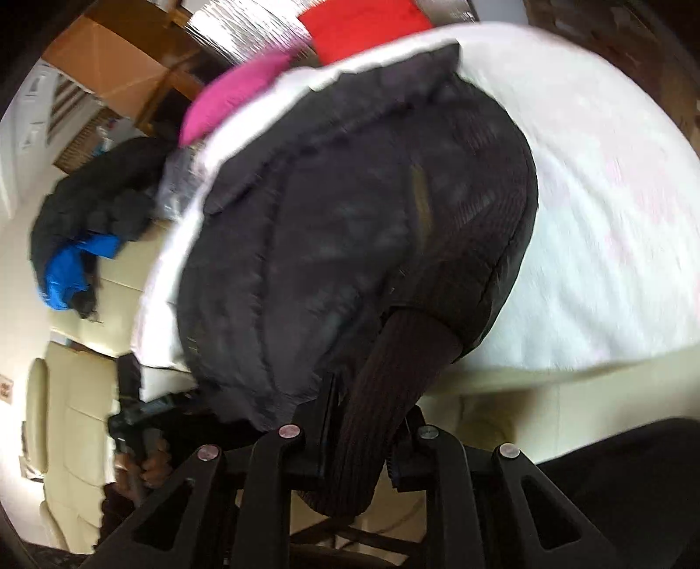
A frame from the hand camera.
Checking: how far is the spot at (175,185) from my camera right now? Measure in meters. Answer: 0.667 m
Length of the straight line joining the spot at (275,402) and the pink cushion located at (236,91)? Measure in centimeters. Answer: 79.3 cm
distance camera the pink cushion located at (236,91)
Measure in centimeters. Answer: 51.7 cm
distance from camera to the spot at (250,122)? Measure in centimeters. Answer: 59.6 cm
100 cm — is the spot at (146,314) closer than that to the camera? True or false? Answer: true
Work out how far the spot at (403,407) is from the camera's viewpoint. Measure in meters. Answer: 0.084 m
